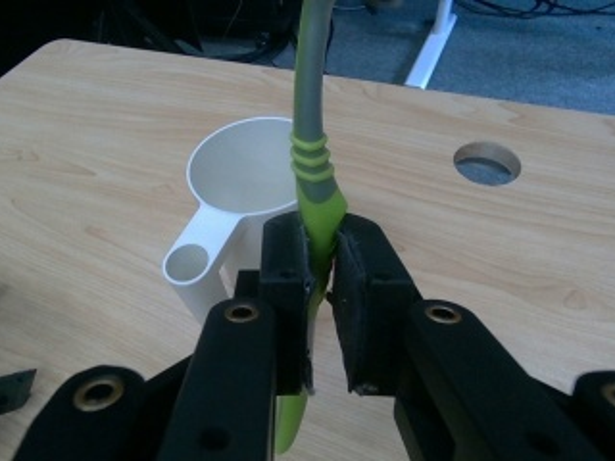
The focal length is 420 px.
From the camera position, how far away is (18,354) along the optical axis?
0.26 m

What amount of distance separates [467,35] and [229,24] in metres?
0.85

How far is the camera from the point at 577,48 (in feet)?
4.70

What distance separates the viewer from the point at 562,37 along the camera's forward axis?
148.3cm

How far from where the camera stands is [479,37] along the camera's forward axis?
152.1 cm

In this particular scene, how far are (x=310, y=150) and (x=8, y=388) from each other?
241 mm

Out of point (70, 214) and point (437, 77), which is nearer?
point (70, 214)

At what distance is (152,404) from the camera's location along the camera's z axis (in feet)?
0.20

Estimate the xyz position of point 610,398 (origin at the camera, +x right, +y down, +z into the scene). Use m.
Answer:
(0.041, 0.023, 0.059)

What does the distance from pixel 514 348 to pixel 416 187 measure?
0.443 ft

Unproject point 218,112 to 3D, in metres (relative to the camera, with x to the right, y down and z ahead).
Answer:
(-0.089, -0.117, 0.408)

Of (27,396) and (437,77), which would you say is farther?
(437,77)

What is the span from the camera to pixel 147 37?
1.37 meters

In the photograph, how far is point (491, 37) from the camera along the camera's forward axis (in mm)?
1515

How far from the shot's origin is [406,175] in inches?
13.36

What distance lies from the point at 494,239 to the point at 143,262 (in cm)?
25.1

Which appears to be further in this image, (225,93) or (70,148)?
(225,93)

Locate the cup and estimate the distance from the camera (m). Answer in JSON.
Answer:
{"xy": [241, 181], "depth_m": 0.257}
